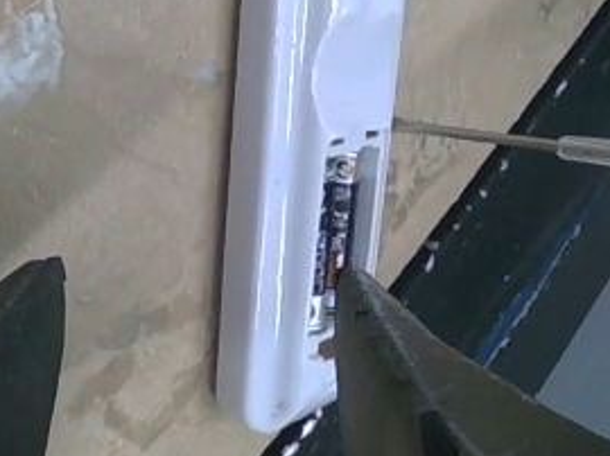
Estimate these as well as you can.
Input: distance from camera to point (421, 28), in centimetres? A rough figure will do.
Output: 25 centimetres
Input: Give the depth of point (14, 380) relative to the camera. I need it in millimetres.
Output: 113 millimetres
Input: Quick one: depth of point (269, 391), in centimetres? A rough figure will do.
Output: 21 centimetres
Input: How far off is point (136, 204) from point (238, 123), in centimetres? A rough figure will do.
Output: 3 centimetres
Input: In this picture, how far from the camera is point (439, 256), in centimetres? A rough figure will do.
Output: 29 centimetres
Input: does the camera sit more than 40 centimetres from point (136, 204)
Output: No
